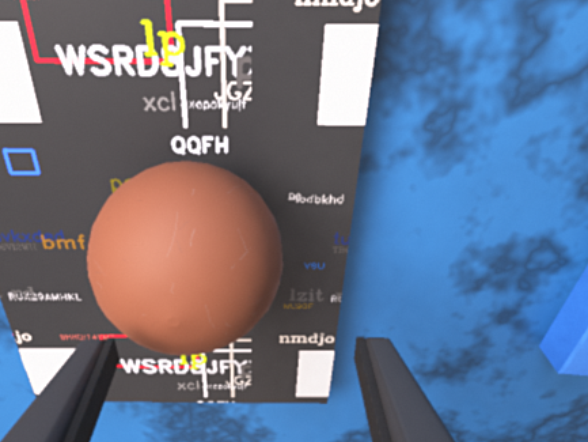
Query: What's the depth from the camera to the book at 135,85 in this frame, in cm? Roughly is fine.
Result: approx. 16cm
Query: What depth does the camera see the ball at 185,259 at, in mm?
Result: approx. 127mm
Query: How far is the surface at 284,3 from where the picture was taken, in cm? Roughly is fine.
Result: approx. 15cm
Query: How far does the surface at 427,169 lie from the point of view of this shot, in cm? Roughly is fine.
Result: approx. 21cm
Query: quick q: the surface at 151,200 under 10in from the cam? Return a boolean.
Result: true
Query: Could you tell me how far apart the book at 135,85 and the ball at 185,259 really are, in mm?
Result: approx. 73mm
